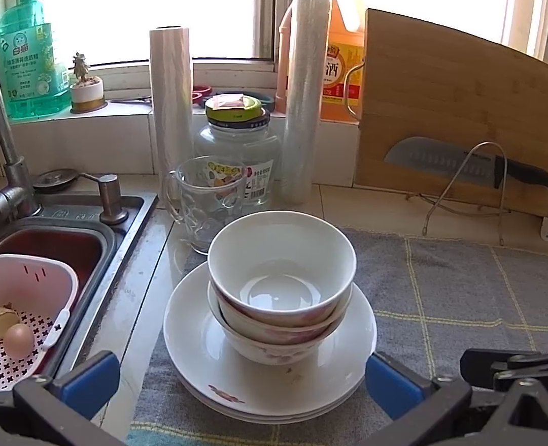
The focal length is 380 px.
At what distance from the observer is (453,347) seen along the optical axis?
354mm

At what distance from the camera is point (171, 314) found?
0.311 metres

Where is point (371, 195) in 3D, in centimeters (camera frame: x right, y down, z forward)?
(15.8, -4.6, 59.9)

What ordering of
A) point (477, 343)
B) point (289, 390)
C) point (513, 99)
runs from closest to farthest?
point (289, 390), point (477, 343), point (513, 99)

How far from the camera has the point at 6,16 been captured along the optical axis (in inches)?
18.67

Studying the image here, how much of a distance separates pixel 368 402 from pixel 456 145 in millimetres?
368

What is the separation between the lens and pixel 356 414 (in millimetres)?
285

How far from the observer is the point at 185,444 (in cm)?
24.9

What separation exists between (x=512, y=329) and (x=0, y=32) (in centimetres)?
90.9

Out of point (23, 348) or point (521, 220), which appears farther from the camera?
point (521, 220)

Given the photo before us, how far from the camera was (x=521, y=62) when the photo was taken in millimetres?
462

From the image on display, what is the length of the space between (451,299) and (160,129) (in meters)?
0.433

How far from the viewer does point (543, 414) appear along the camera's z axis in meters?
0.059

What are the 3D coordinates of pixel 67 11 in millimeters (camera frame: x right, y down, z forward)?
(-393, -435, 583)

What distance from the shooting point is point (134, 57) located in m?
0.652

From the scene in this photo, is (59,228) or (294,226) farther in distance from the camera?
(59,228)

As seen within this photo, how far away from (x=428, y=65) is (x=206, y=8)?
398 mm

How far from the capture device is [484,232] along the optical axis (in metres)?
0.539

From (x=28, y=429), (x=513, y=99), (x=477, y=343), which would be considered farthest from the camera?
(x=513, y=99)

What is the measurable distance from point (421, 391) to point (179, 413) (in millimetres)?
239

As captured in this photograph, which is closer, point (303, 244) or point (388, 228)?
point (303, 244)

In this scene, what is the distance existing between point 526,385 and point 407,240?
440mm

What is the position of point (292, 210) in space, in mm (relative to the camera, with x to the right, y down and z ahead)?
(26, -19, 548)
